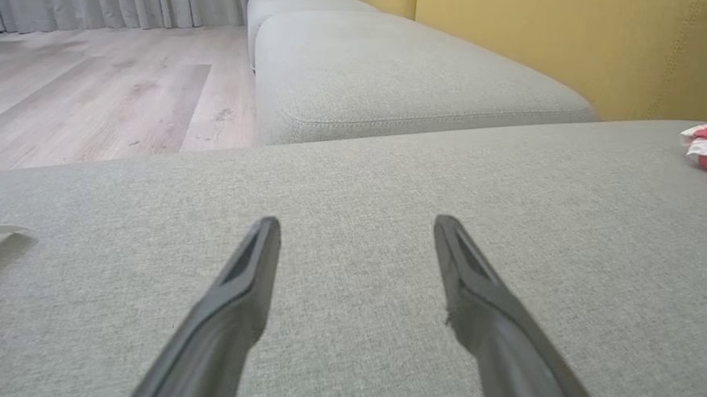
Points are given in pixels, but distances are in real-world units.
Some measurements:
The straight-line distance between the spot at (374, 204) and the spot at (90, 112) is 164.6 centimeters.
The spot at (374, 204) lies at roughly 26.7 centimeters from the camera.
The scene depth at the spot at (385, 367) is 16.5 centimeters.
